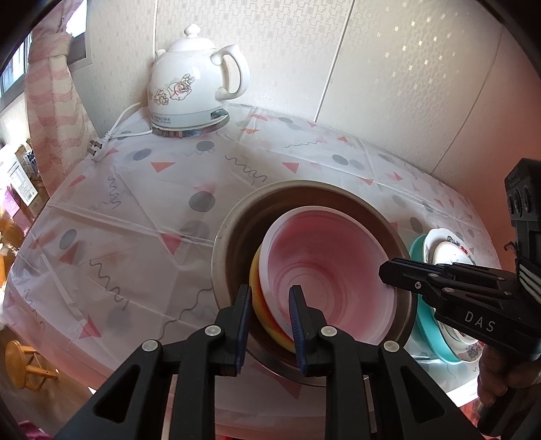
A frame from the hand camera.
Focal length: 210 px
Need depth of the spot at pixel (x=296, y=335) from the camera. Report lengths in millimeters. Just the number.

84

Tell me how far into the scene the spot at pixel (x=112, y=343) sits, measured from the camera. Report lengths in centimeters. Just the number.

12.2

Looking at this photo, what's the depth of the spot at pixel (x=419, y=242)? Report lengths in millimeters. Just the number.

231

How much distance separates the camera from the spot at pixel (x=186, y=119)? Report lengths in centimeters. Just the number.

27.6

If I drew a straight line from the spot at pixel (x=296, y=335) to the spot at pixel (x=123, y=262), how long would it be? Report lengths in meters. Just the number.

0.176

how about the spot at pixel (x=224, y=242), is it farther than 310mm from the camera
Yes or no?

No.

